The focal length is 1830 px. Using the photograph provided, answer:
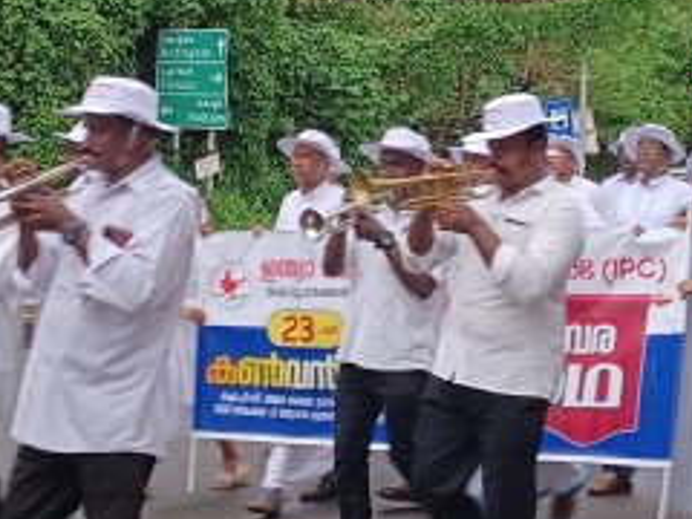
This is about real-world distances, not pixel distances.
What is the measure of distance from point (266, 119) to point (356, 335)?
64.0 feet

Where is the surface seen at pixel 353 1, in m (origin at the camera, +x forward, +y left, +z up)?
(30.78, -0.12, 4.33)

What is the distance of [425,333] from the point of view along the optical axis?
715 cm

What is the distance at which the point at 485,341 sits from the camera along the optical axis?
5577mm

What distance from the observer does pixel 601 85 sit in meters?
33.8

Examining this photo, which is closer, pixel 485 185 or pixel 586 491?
pixel 485 185

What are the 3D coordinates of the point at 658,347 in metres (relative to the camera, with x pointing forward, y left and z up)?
(7.88, -1.34, -0.38)

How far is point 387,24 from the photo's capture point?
30.8 meters

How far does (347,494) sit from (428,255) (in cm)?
106

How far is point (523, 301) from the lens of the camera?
5487 millimetres

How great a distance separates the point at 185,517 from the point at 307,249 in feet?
4.68

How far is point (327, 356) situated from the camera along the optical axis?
28.3ft

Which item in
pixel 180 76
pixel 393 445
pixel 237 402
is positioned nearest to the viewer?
pixel 393 445

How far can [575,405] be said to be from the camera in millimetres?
8070

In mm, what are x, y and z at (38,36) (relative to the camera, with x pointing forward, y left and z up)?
(22533, 3791, 2759)

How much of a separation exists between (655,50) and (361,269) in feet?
94.3

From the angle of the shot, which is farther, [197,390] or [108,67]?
[108,67]

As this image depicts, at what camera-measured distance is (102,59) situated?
2349 centimetres

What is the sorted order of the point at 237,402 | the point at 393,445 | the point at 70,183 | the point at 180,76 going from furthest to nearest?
the point at 180,76
the point at 237,402
the point at 393,445
the point at 70,183

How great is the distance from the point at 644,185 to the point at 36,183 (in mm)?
6262

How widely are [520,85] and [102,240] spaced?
1106 inches

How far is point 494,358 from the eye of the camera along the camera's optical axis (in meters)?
5.55
